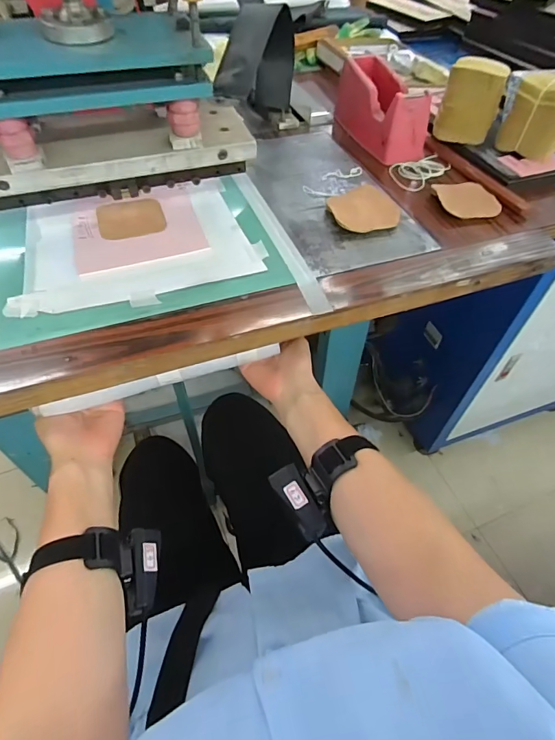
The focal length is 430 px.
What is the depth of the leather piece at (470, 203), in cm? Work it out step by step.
Edges: (431, 186), (501, 212)
Real span ≈ 10.5 cm
Span in the image = √((501 - 431)² + (212 - 186)²) = 75 px
Depth = focal length × real span / span in the image = 430 × 10.5 / 75 = 60.2 cm
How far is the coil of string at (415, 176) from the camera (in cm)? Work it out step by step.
Edges: (392, 180), (450, 166)
Real span ≈ 9.2 cm
Span in the image = √((450 - 392)² + (180 - 166)²) = 60 px
Depth = focal length × real span / span in the image = 430 × 9.2 / 60 = 65.9 cm
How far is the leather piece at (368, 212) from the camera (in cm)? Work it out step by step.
Edges: (327, 208), (400, 208)
Real span ≈ 9.8 cm
Span in the image = 400 - 327 = 73 px
Depth = focal length × real span / span in the image = 430 × 9.8 / 73 = 57.7 cm
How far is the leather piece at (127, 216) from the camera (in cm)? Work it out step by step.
Edges: (97, 224), (163, 213)
Real span ≈ 8.7 cm
Span in the image = √((163 - 97)² + (224 - 213)²) = 67 px
Depth = focal length × real span / span in the image = 430 × 8.7 / 67 = 55.8 cm
